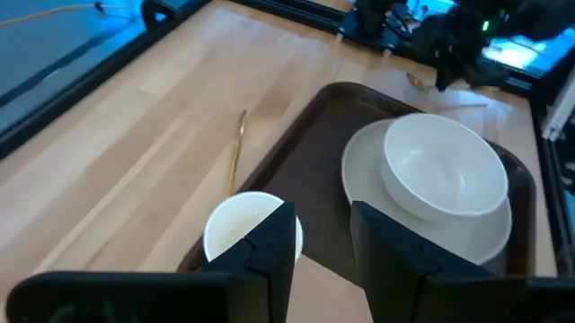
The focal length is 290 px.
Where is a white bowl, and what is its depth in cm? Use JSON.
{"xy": [444, 175], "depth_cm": 41.2}
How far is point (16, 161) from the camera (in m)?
0.370
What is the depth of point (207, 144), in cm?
42.3
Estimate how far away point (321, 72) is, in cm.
55.4
